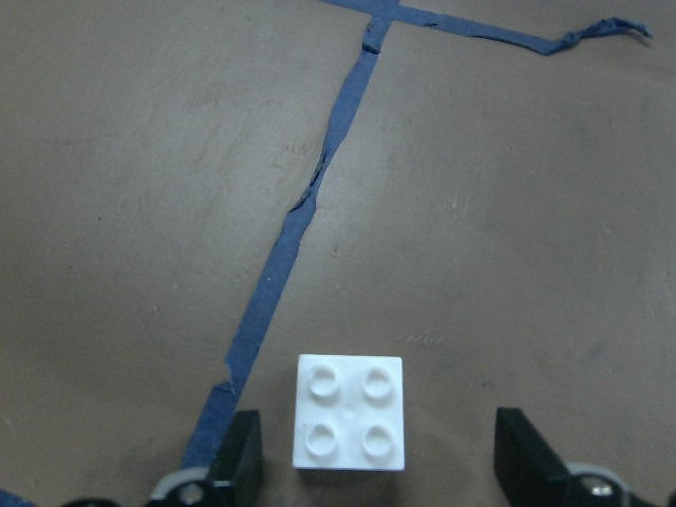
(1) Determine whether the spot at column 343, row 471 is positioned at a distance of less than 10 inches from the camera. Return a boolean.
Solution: true
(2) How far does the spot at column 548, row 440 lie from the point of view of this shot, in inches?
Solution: Maybe 6.3 inches.
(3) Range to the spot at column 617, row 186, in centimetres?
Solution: 19.4 centimetres.
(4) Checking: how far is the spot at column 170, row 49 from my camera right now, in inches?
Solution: That's 8.8 inches.
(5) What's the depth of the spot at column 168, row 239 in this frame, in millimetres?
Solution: Roughly 187 millimetres.
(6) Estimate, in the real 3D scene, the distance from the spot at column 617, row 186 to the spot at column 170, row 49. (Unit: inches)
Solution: ~7.9 inches
